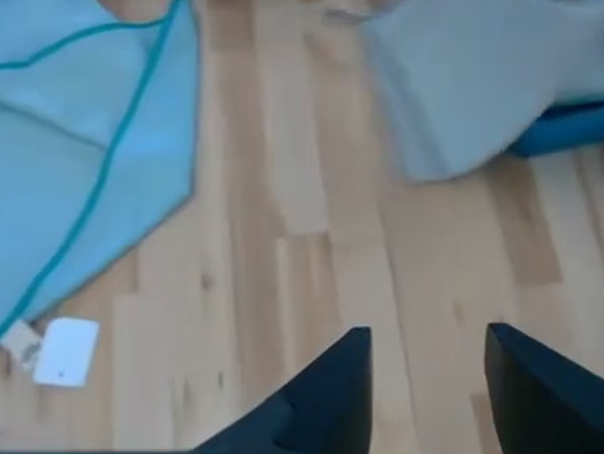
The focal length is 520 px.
Question: How far should the jaws open to grab the small white tag at (70, 340) (meters)? Just the number.
Answer: 0.039

Question: Estimate how far from the lens the small white tag at (70, 340) is. (Unit: meters) Just the number.
Answer: 0.397

